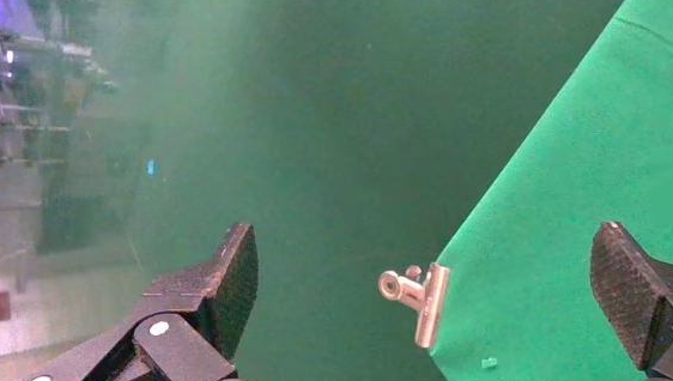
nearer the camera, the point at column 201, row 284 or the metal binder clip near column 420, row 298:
The point at column 201, row 284.
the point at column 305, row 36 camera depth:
57 cm.
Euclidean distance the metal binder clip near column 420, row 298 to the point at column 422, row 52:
21 cm.
